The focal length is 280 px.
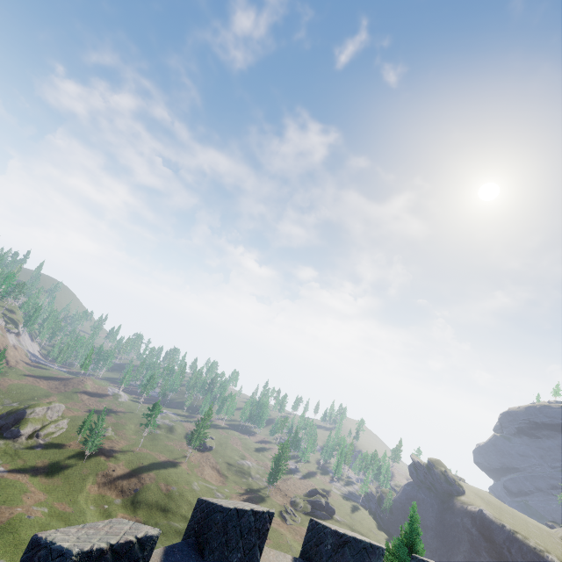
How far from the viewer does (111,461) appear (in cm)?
6197

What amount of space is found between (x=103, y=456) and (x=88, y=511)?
15.2m

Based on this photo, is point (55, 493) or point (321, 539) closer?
point (321, 539)

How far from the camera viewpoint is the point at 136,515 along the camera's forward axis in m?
52.9

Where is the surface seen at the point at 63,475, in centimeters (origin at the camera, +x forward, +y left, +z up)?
(5338, 4128, -3695)

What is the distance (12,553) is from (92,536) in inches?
2008

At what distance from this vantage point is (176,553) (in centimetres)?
547

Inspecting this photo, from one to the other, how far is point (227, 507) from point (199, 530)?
95cm

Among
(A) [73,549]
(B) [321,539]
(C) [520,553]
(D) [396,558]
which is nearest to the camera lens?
(A) [73,549]

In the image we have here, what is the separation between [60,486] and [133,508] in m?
13.6

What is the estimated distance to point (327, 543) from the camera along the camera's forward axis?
6305mm

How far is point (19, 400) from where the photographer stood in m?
71.9

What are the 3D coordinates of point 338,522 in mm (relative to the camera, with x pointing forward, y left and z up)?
(73750, -15096, -63264)

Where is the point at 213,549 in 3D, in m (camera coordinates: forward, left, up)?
(5.64, 1.35, -5.38)

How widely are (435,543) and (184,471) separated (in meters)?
68.1

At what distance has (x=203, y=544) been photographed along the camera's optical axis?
5730 mm

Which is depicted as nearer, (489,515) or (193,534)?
(193,534)

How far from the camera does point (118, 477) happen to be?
59.2 m

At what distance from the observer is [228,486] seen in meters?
73.5

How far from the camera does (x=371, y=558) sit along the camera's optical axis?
6324 millimetres

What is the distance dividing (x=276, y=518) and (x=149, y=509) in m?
28.5

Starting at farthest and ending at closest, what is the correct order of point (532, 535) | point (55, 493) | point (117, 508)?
point (532, 535), point (117, 508), point (55, 493)

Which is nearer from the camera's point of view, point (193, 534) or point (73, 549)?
point (73, 549)
